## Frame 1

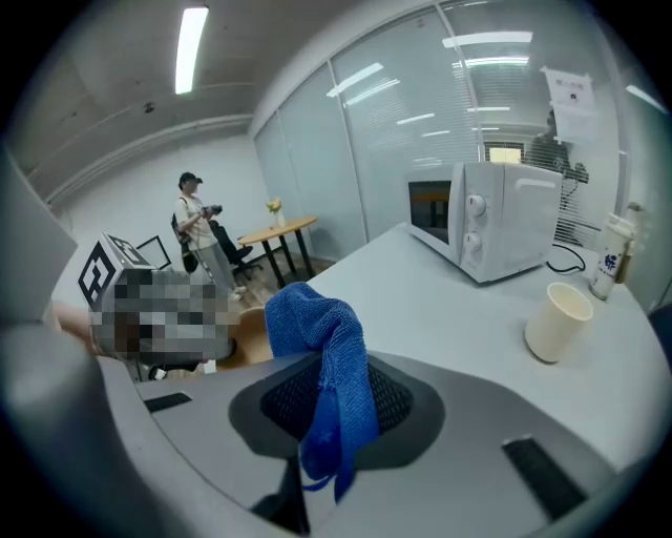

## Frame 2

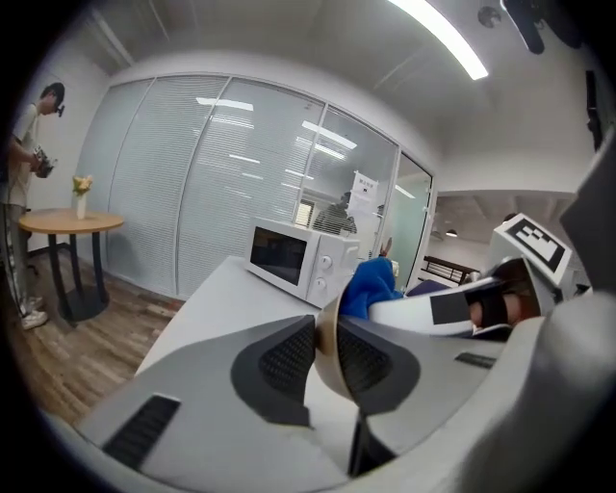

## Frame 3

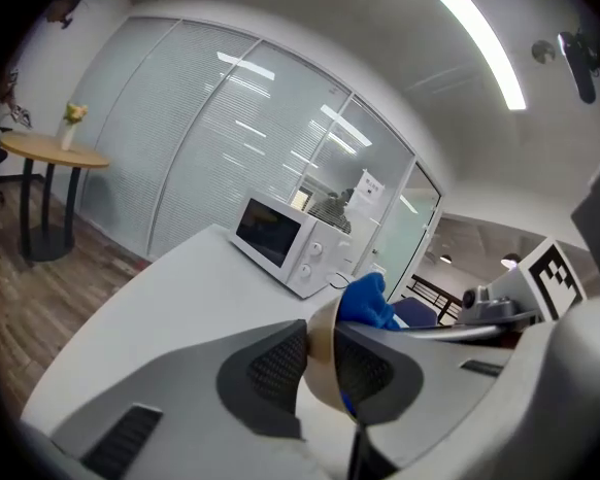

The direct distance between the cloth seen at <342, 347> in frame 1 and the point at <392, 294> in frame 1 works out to 11 inches.
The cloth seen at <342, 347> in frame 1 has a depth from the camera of 4 inches.
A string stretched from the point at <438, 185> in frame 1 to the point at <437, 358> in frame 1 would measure 16 inches.
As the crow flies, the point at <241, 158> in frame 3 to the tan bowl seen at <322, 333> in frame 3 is 55 inches.
